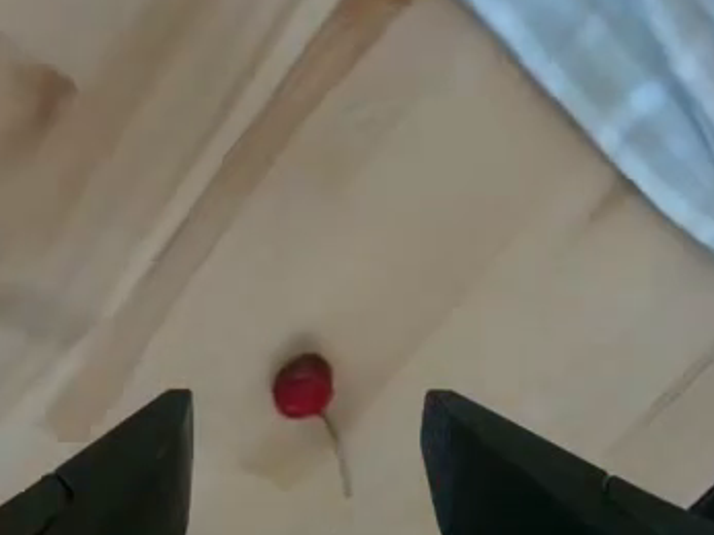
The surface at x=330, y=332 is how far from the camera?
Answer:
227 mm
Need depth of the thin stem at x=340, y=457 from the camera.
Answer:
245 mm
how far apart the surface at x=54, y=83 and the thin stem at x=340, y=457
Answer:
159 mm
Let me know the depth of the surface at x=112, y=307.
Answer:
206 mm
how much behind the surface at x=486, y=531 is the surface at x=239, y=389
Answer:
141 mm
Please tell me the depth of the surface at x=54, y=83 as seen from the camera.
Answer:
182 mm
